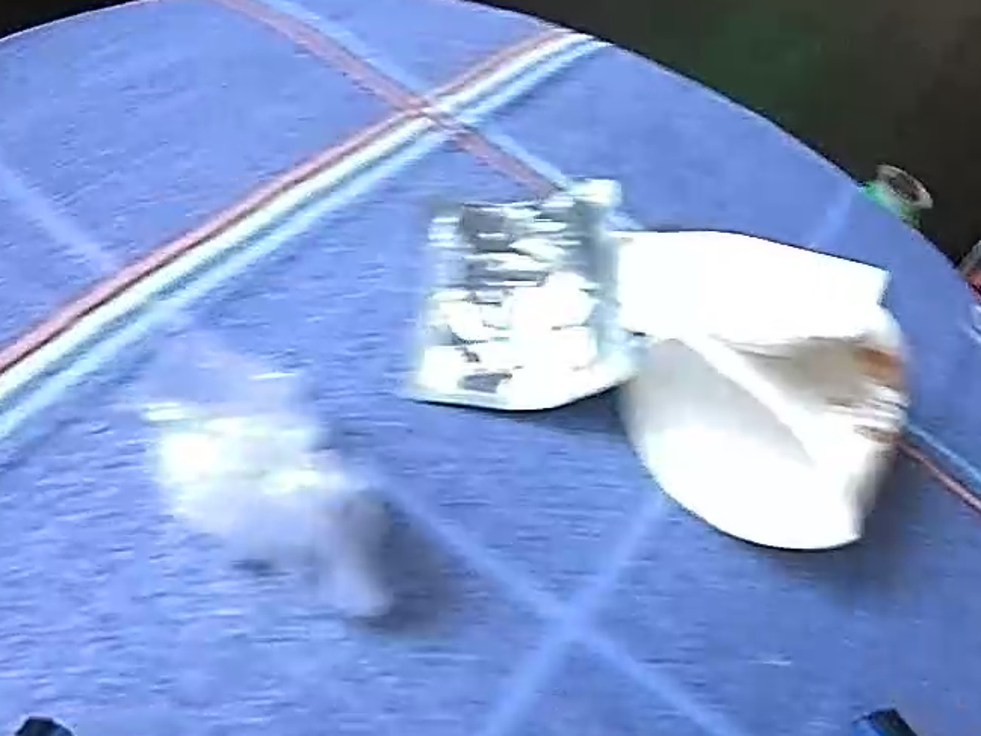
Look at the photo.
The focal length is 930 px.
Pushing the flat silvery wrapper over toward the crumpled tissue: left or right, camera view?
left

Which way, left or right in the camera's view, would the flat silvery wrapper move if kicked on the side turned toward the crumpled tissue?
right

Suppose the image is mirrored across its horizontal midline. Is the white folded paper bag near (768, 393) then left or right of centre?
right

